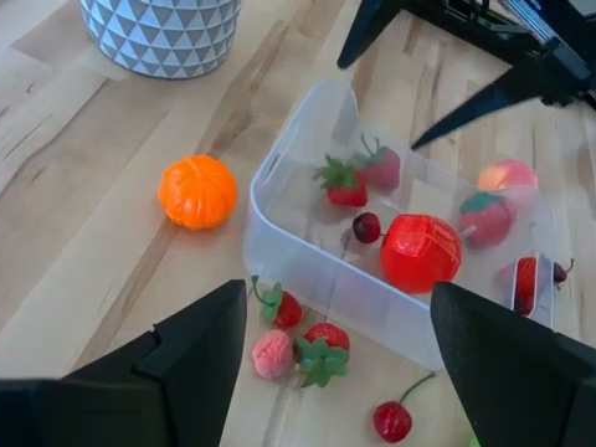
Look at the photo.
[INFO] viewer distance to the spot at (359,297): 24.1 cm
[INFO] deeper of the spot at (42,119) and the spot at (289,426): the spot at (42,119)
[INFO] d(the spot at (152,231), the spot at (211,196)): 5.0 cm
[INFO] the spot at (586,114) compared to the spot at (185,198), nearer: the spot at (185,198)
[INFO] lens-to-spot at (211,196) distance: 26.9 cm
[INFO] camera-to-spot at (152,231) distance: 27.8 cm
[INFO] point-to-point distance the spot at (359,297)–the spot at (586,114): 50.1 cm
